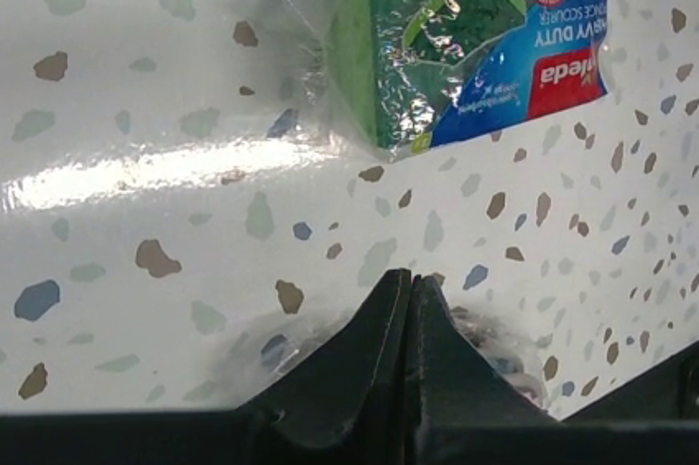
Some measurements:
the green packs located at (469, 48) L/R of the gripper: Right.
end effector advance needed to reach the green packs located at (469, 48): 4.2 in.
